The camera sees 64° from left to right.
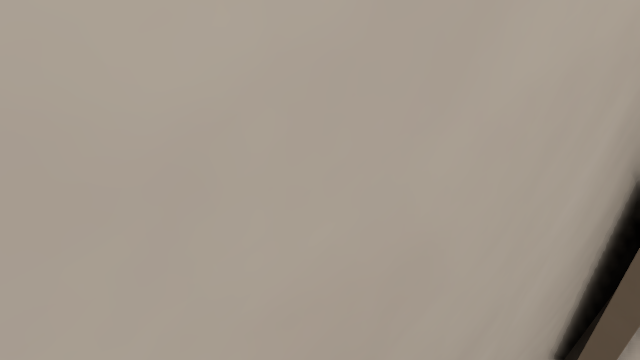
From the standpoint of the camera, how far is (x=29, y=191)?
0.383 feet

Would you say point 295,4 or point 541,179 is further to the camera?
point 541,179

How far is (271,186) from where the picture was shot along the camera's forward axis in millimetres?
177

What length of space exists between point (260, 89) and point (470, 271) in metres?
0.297

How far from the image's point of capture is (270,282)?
206mm

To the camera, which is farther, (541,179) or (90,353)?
(541,179)

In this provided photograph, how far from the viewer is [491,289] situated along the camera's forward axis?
0.474 m

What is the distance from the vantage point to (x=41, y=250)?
12.6cm

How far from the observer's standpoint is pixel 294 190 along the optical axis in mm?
188

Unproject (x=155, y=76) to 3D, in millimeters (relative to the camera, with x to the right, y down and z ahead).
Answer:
(-40, -25, 125)

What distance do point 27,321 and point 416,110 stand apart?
6.36 inches

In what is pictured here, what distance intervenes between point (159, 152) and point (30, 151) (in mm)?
32

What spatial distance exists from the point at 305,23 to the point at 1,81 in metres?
0.082

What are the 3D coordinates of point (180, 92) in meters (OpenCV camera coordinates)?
(-0.036, -0.023, 0.133)

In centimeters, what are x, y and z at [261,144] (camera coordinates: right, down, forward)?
(-1.9, -1.1, 16.3)

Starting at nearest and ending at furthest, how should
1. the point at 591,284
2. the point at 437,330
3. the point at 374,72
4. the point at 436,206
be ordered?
the point at 374,72 < the point at 436,206 < the point at 437,330 < the point at 591,284

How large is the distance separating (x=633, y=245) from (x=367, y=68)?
4.689ft

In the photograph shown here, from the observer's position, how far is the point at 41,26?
10.2 centimetres

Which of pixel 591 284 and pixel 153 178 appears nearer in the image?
pixel 153 178

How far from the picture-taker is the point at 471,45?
0.228 meters

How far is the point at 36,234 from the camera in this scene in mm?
123

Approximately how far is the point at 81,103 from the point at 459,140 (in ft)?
0.649

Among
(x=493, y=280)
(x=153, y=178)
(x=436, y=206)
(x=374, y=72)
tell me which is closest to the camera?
(x=153, y=178)
